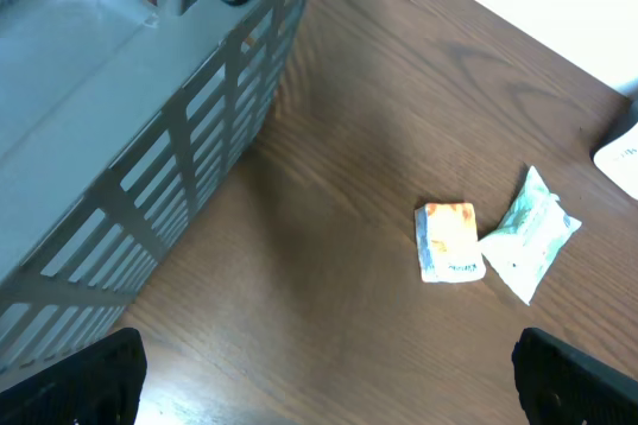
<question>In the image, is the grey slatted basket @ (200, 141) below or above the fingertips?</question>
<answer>above</answer>
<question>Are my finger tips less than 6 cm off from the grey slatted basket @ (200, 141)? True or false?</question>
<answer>false</answer>
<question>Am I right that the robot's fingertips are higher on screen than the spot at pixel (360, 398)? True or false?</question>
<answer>true</answer>
